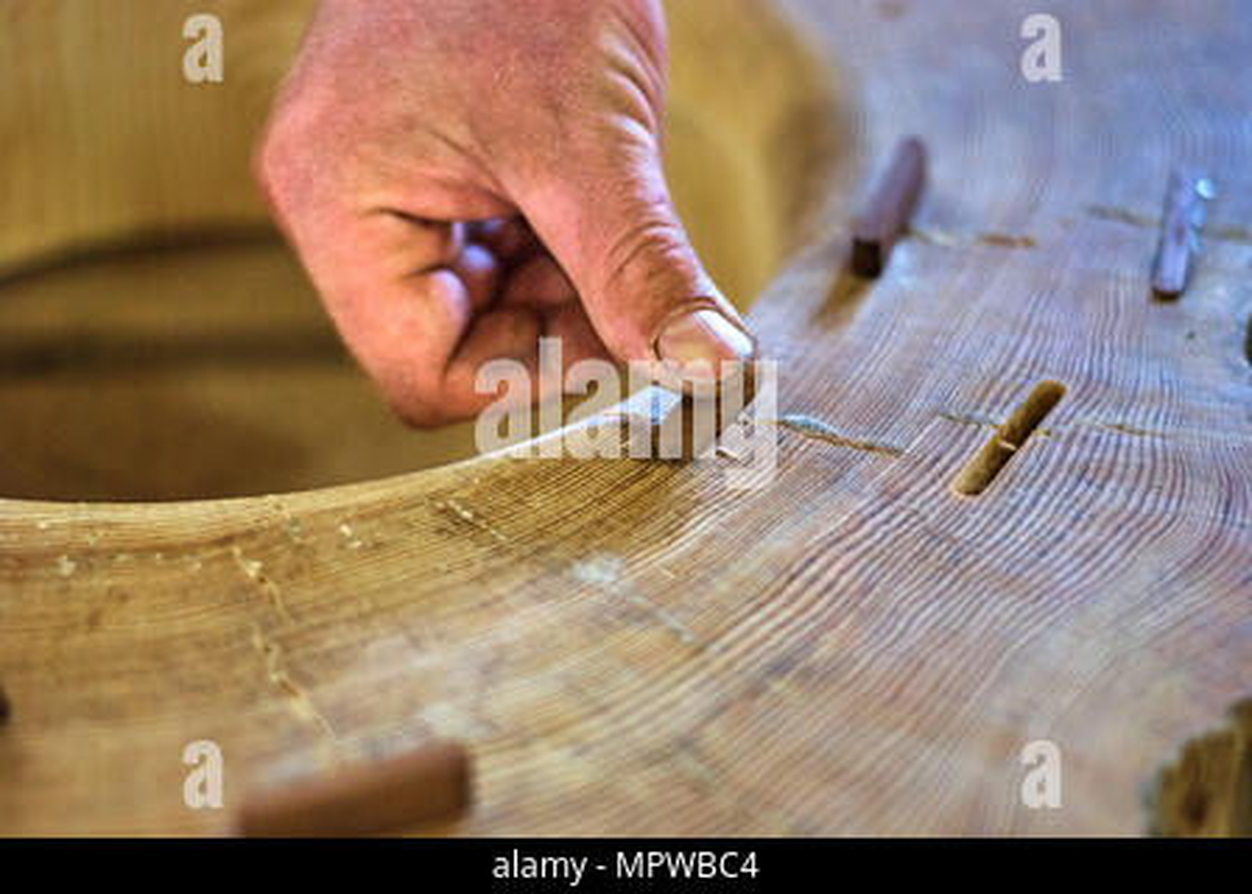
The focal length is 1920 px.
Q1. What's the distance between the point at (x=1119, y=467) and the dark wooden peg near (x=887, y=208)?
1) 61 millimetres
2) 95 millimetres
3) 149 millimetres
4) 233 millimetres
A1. 2

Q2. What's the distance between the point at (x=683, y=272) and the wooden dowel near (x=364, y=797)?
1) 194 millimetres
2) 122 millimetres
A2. 2

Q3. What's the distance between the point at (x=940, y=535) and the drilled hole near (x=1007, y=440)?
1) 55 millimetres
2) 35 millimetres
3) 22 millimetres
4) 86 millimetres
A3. 2

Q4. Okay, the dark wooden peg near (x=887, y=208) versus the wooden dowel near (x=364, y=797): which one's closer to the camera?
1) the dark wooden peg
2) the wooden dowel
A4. 2

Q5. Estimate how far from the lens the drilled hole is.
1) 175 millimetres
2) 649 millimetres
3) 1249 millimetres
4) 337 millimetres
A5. 4

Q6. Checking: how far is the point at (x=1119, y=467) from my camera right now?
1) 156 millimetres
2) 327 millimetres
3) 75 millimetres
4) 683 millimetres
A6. 2

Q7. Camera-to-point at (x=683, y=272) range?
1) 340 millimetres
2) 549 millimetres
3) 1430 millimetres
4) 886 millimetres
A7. 1

